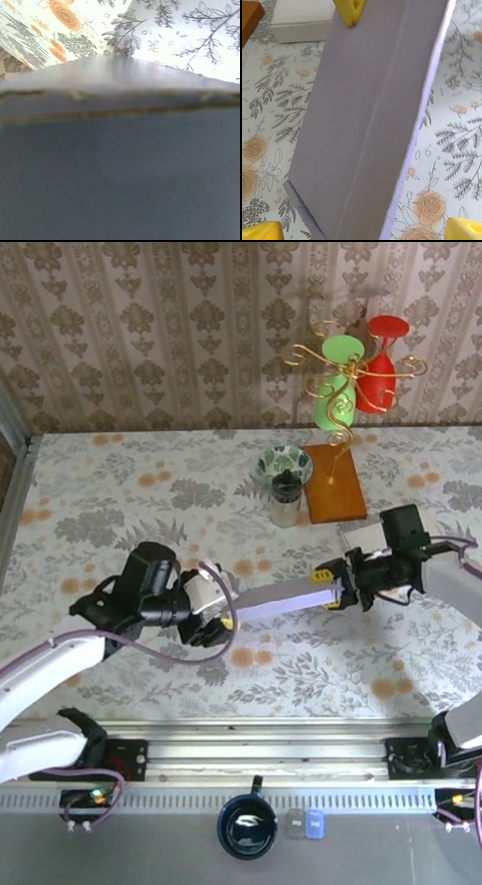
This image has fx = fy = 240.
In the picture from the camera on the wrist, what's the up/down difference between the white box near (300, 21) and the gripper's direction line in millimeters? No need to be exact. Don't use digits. Eighty-five millimetres up.
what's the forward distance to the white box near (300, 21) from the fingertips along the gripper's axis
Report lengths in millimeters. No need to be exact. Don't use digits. Two hundred eighty-seven millimetres.
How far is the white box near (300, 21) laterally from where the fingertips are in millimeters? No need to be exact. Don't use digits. Eighty-three millimetres left.
